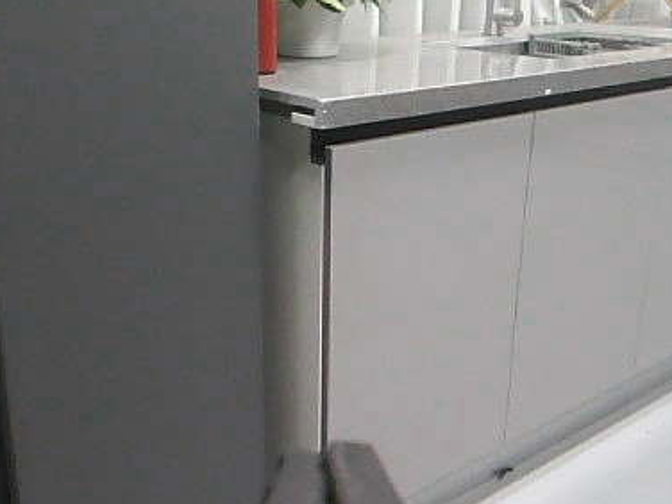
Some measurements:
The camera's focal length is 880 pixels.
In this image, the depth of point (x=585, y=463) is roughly 166 centimeters.
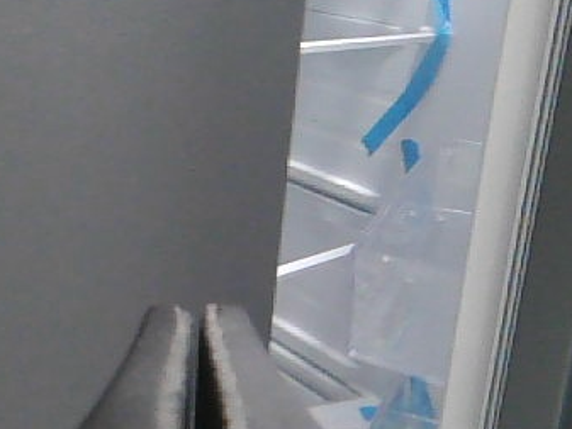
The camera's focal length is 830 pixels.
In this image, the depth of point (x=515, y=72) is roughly 52 centimeters.
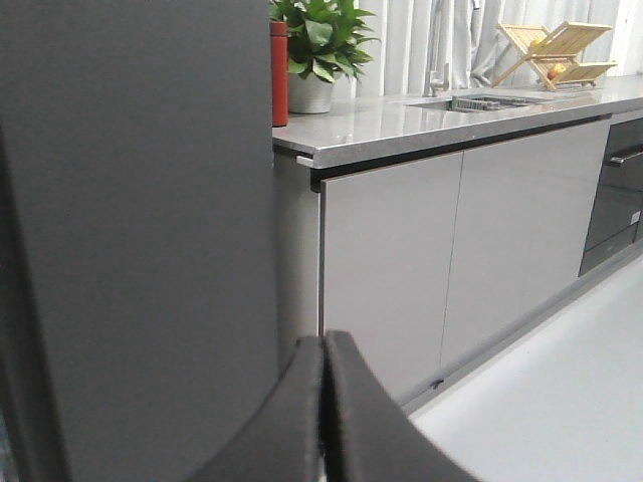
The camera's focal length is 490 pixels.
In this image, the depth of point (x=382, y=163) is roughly 118 centimeters.
